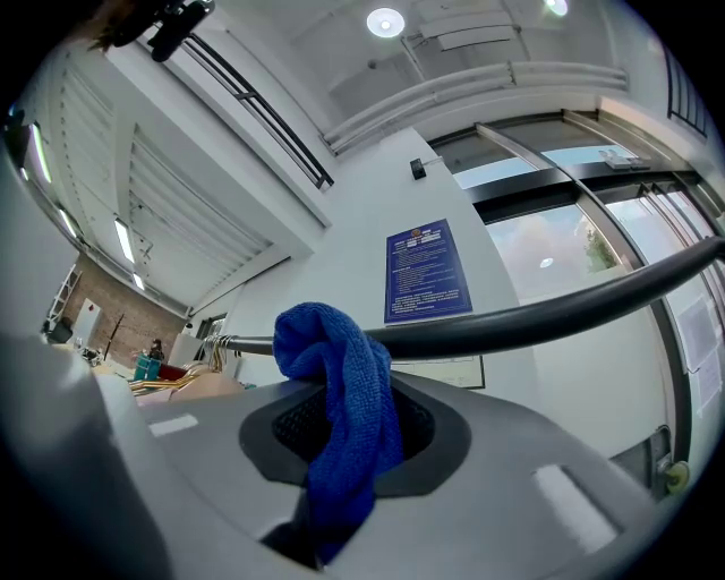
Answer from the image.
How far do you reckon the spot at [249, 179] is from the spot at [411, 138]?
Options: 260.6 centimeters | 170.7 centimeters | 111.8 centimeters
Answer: 170.7 centimeters
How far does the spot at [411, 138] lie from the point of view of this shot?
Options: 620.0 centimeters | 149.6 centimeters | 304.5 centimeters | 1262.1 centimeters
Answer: 149.6 centimeters
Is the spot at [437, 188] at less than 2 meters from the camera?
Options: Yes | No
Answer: Yes
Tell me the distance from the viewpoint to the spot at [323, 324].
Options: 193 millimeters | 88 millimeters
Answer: 88 millimeters
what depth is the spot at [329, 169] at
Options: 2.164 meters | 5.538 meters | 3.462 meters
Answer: 2.164 meters
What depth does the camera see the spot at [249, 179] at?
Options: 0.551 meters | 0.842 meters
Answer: 0.842 meters
